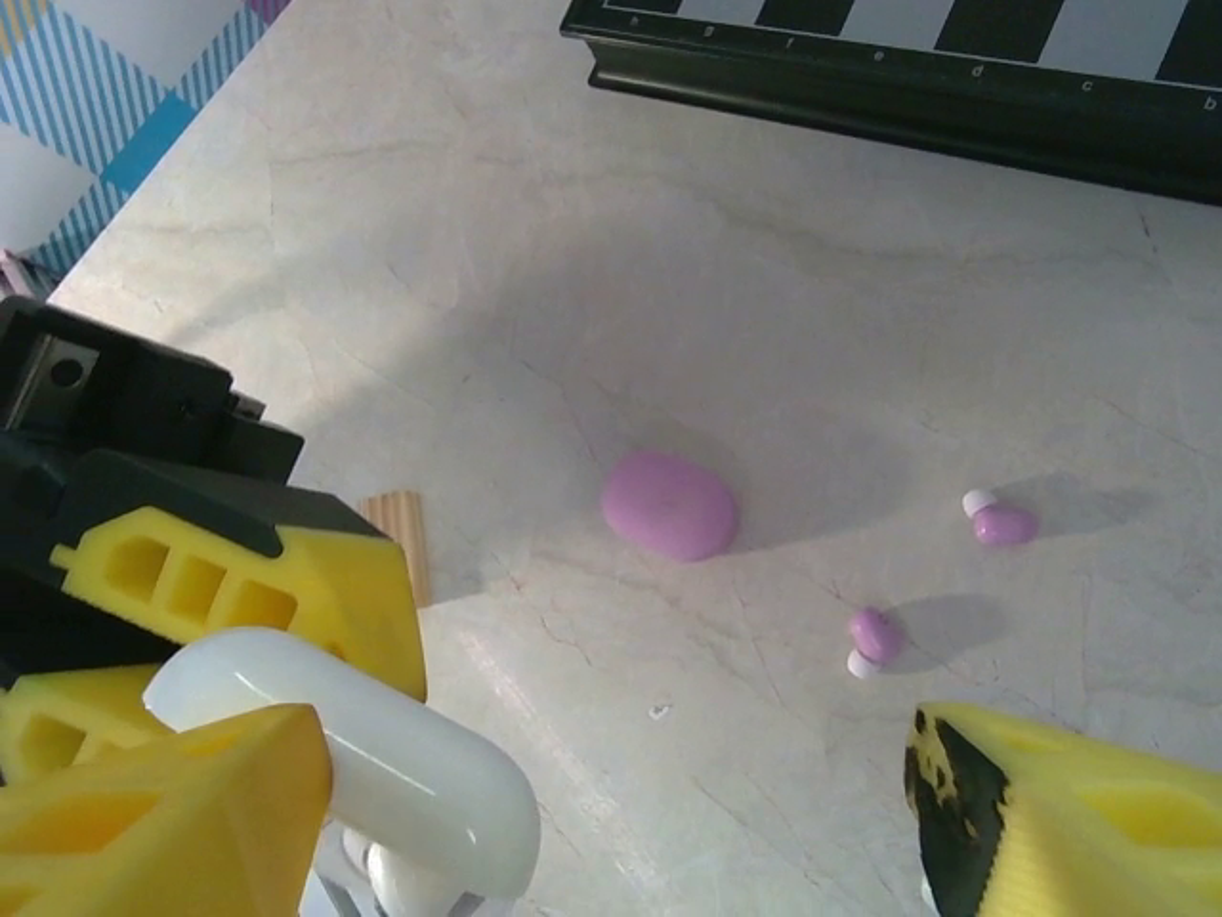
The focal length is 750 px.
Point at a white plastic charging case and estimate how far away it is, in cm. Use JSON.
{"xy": [363, 746], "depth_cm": 9.8}
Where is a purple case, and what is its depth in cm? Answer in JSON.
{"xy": [669, 505], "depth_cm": 32.8}
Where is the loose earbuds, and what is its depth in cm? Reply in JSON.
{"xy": [873, 640], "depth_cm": 29.1}
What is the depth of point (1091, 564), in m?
0.281
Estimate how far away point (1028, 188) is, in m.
0.318
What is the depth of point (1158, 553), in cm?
27.5
